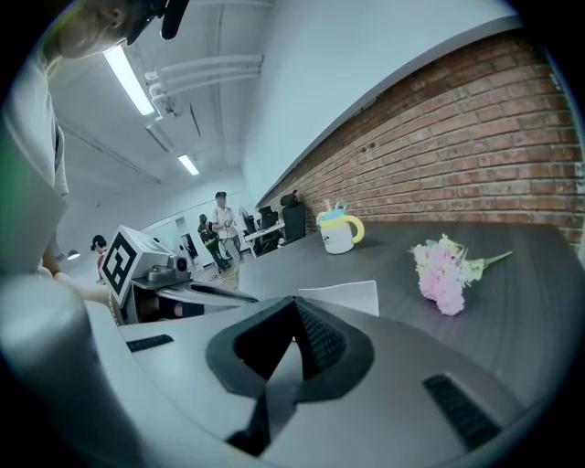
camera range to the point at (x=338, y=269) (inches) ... 16.4
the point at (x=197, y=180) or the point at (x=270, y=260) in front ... point at (x=270, y=260)
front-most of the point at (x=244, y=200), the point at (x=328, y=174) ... point at (x=328, y=174)
